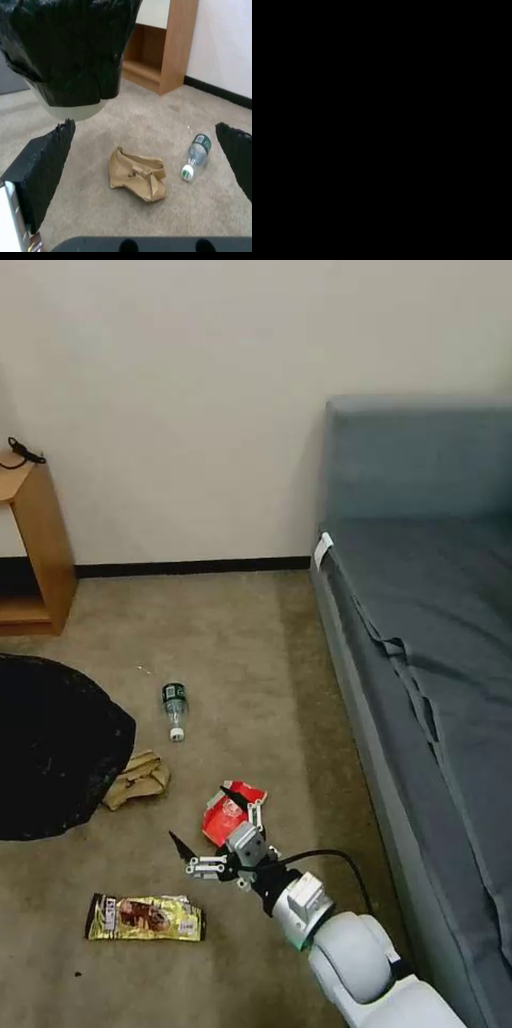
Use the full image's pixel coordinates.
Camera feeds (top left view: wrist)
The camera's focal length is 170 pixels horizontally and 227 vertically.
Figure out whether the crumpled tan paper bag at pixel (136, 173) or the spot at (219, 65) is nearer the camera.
The crumpled tan paper bag at pixel (136, 173)
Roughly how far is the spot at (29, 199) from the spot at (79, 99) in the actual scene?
20.2 centimeters
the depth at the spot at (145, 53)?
135.5 centimeters
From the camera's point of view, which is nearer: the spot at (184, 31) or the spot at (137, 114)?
The spot at (137, 114)
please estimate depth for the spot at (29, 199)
7.4 centimeters
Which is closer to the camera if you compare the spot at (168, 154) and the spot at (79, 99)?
The spot at (79, 99)
